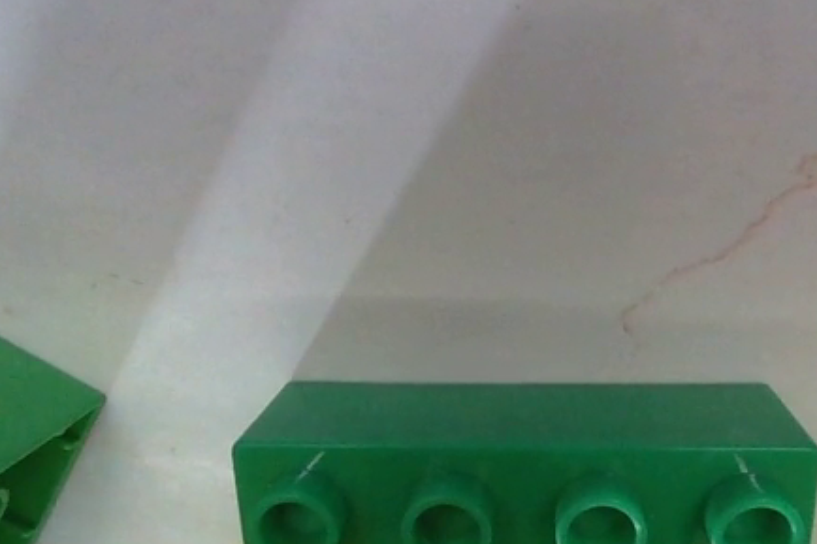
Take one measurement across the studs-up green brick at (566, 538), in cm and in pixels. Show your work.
Physical size ~ 5.9 cm
Endpoints: (245, 537), (808, 540)
Apparent size = sqrt((808 - 245)**2 + (540 - 537)**2) = 563 px
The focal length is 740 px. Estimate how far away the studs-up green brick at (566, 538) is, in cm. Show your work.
Depth = focal length * physical size / apparent size = 740 * 5.9 / 563 = 7.8 cm
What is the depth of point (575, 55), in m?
0.08
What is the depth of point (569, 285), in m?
0.09
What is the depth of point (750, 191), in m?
0.09
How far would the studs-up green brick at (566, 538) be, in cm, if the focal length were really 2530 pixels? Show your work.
Depth = focal length * physical size / apparent size = 2530 * 5.9 / 563 = 26.5 cm
